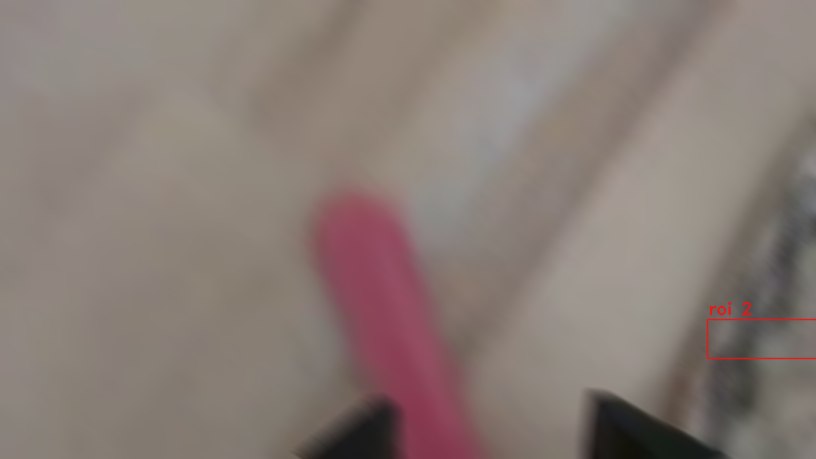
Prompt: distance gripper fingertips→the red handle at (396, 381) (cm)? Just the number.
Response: 3.1

